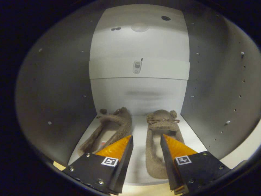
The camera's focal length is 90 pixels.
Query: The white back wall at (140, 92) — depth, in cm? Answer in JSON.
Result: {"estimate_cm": 29.4}
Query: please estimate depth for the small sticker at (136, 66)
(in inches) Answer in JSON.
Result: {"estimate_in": 10.4}
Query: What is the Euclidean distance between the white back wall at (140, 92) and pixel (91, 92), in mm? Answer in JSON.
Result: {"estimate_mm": 176}
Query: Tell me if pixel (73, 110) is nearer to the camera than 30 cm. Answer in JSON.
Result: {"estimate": true}
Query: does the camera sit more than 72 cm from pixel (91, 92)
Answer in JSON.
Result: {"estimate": false}
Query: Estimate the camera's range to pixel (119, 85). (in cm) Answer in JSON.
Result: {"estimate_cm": 29.2}
